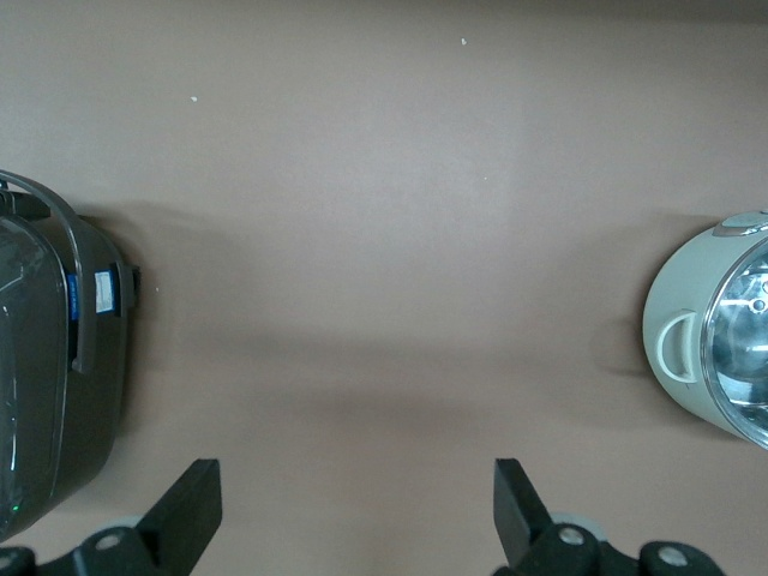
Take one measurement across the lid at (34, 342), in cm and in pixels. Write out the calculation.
True size ≈ 29.1 cm
Endpoints: (34, 231), (34, 515)
Size in pixels = 515 − 231 = 284 px
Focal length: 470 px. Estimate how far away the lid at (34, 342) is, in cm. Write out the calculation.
Depth = focal length × true size / size in pixels = 470 × 29.1 / 284 = 48.2 cm
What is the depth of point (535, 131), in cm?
56.2
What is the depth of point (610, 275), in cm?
57.3
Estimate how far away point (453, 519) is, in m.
0.608
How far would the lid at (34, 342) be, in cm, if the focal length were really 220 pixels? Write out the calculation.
Depth = focal length × true size / size in pixels = 220 × 29.1 / 284 = 22.5 cm
